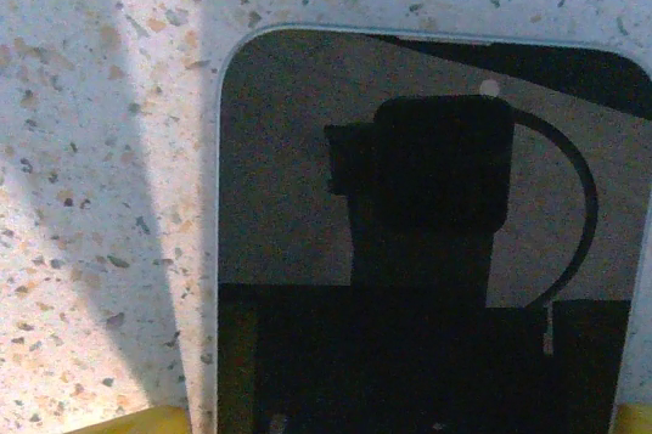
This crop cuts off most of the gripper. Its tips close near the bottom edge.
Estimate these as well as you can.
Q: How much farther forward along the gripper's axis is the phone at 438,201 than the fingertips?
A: approx. 0.012 m
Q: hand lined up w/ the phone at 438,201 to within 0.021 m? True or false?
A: false
